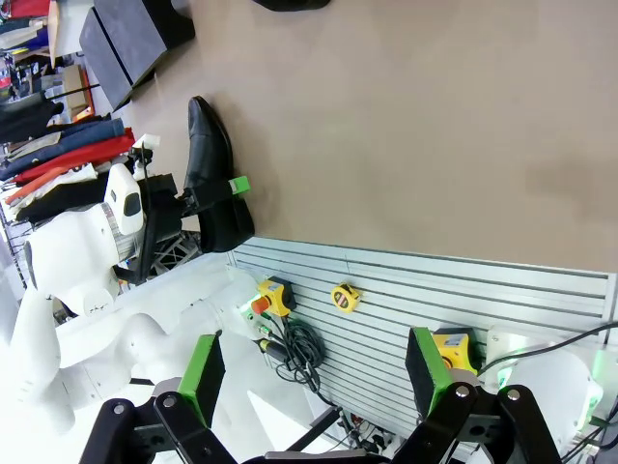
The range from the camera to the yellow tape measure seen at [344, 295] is 70.7 cm.
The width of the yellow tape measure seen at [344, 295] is 5.7 cm.
